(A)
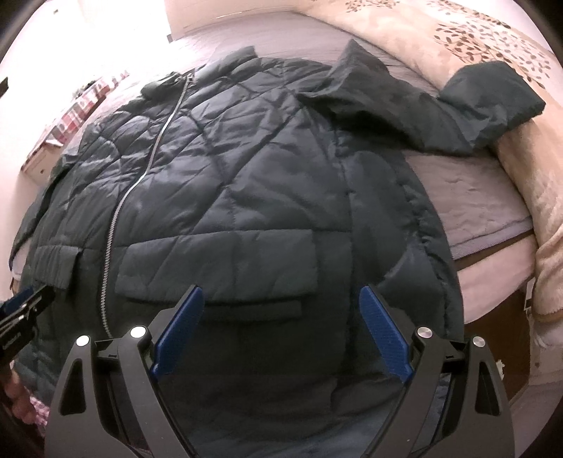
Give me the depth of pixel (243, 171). 0.172m.
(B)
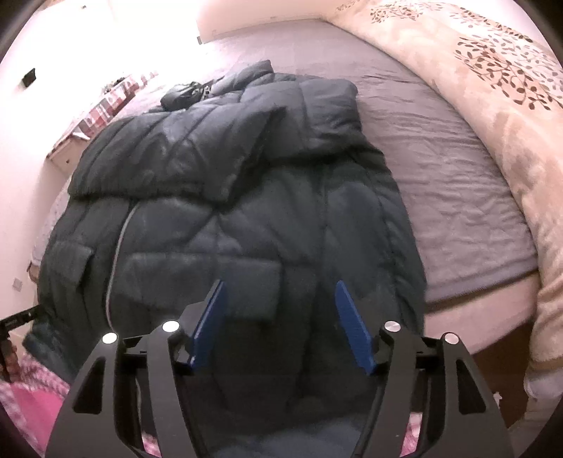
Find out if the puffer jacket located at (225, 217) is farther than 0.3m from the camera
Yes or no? No.
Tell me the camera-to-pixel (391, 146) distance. 0.232m.
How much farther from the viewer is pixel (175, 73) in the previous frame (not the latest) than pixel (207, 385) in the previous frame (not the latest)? 0.239m.
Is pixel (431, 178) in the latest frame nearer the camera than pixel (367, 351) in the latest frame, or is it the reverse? Pixel (367, 351) in the latest frame.
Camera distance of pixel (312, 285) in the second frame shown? 0.149m.
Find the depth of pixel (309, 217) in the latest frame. 0.176m.
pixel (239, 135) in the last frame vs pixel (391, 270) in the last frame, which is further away Pixel (239, 135) in the last frame.
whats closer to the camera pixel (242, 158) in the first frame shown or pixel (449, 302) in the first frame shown Pixel (449, 302) in the first frame shown.
